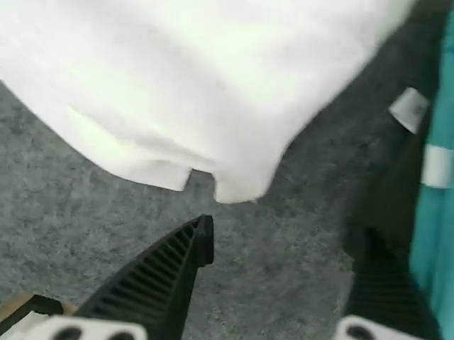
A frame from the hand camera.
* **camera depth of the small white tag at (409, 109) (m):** 0.144
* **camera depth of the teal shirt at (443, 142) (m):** 0.117
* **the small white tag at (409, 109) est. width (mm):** 15
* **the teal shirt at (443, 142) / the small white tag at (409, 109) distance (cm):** 3.3
